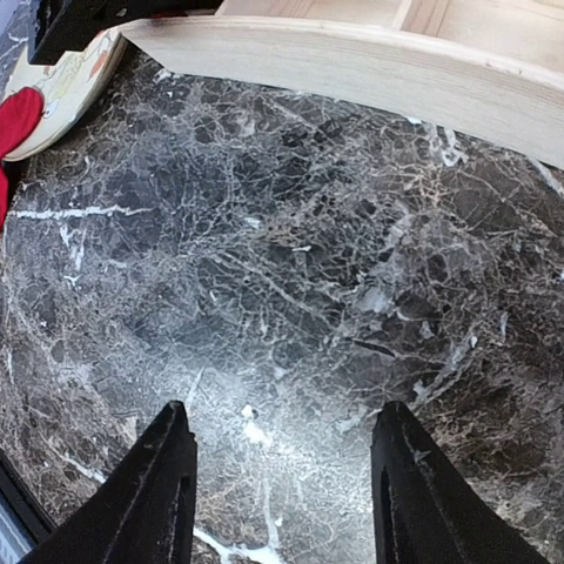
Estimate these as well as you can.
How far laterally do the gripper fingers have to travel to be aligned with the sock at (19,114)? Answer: 0.244 metres to the left
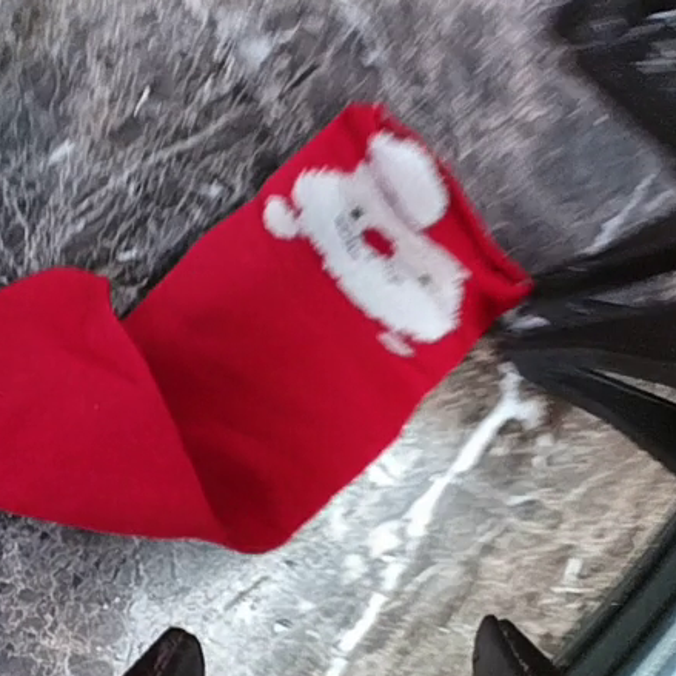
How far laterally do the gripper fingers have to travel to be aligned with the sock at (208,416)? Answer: 0.035 metres to the left
